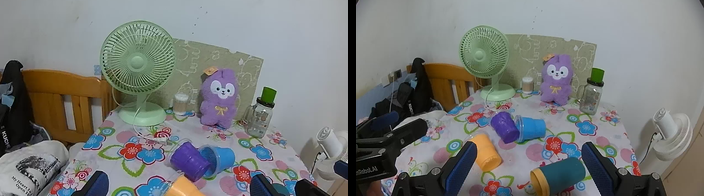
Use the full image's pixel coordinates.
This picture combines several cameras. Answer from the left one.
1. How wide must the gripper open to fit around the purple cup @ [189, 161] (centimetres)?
8.2 cm
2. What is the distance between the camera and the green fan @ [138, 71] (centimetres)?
43.3 cm
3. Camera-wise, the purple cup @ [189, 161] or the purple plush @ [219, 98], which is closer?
the purple cup
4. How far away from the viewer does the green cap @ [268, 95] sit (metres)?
0.531 m
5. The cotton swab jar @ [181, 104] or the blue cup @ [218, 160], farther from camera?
the cotton swab jar
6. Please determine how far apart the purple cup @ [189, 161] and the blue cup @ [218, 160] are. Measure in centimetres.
6.2 cm
